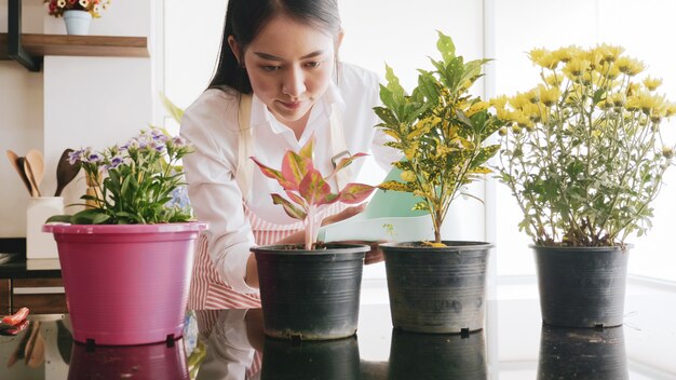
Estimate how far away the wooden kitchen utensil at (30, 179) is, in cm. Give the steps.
Edge pixels: (22, 156), (35, 197)
True size ~ 17.7 cm
Size in the image = sqrt((35 - 22)**2 + (197 - 156)**2) = 43 px
Focal length ~ 700 px
Distance = focal length * true size / size in the image = 700 * 17.7 / 43 = 288.1 cm
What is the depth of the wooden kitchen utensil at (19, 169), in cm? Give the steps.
Edge pixels: (6, 150), (32, 195)
True size ~ 21.0 cm
Size in the image = sqrt((32 - 6)**2 + (195 - 150)**2) = 52 px
Distance = focal length * true size / size in the image = 700 * 21.0 / 52 = 282.7 cm
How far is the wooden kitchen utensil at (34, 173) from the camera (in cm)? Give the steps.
Edge pixels: (33, 149), (40, 196)
True size ~ 19.6 cm
Size in the image = sqrt((40 - 33)**2 + (196 - 149)**2) = 48 px
Distance = focal length * true size / size in the image = 700 * 19.6 / 48 = 285.8 cm
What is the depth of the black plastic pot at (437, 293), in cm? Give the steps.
Edge pixels: (381, 246), (492, 246)
True size ~ 13.8 cm
Size in the image = 492 - 381 = 111 px
Distance = focal length * true size / size in the image = 700 * 13.8 / 111 = 87.0 cm
